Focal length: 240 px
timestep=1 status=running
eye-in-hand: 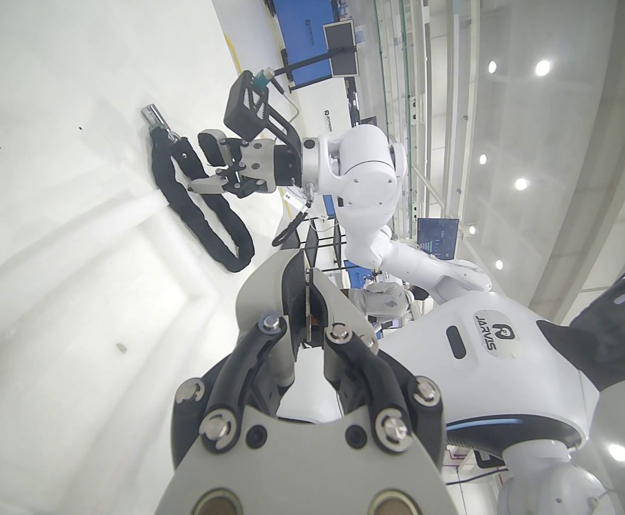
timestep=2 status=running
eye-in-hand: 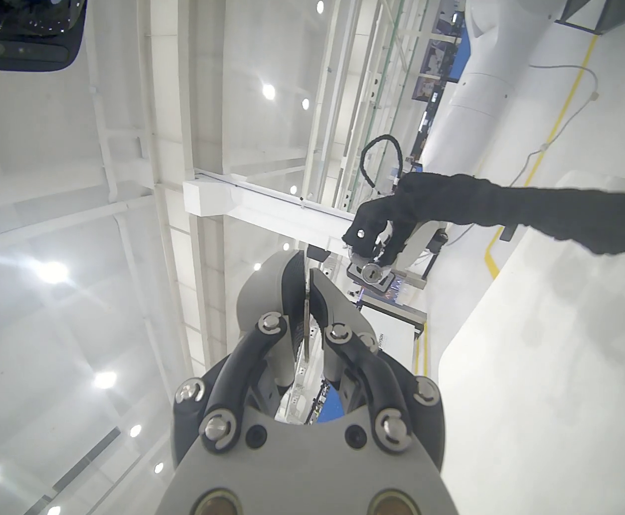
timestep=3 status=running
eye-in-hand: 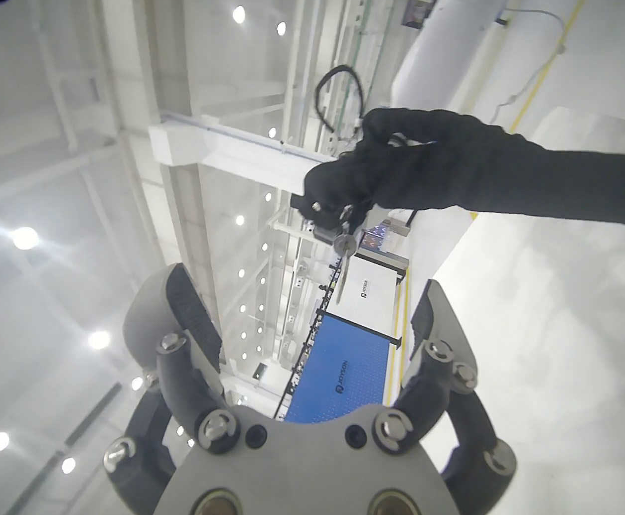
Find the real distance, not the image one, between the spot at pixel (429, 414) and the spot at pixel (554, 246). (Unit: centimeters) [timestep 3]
41.6
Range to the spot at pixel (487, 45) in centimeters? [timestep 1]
391.2
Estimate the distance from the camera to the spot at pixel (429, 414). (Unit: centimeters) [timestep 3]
6.1
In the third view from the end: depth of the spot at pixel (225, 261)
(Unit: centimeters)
41.3
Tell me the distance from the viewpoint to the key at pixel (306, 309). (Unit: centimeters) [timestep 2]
12.0
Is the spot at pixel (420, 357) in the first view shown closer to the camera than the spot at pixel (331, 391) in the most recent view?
yes
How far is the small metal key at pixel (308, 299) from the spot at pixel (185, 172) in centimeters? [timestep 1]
33.6
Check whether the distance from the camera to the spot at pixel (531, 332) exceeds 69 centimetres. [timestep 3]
no
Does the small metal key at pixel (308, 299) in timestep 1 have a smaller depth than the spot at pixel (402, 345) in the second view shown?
yes
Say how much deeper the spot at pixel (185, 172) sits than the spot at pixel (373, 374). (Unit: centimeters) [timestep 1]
28.2
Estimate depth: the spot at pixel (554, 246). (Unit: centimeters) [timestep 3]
32.6
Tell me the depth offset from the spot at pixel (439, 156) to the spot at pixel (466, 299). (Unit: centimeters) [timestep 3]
35.7
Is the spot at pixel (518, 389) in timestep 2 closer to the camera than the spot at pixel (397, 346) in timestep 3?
yes
